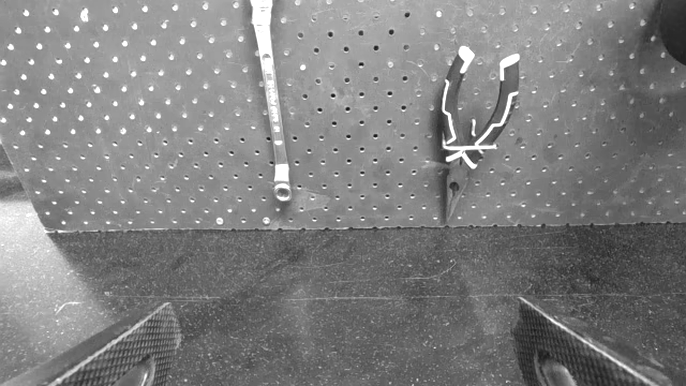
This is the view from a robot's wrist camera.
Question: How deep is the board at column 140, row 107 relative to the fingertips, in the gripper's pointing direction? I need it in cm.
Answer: 24.7 centimeters

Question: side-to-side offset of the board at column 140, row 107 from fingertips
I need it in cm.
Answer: 20.2 centimeters to the left

